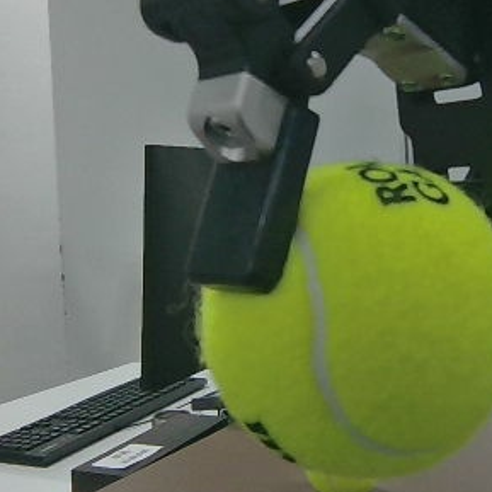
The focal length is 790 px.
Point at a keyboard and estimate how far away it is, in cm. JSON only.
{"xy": [75, 426], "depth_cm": 125.6}
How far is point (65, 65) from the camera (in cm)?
232.2
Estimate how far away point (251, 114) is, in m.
0.157
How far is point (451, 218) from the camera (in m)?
0.165
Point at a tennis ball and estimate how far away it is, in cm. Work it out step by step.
Location: (368, 366)
Edge pixels: (266, 443), (478, 207)
Span in the image = √((478 - 266)² + (443 - 207)²) = 317 px
Actual span ≈ 6.7 cm
Distance = focal length · actual span / span in the image = 790 · 6.7 / 317 = 16.7 cm
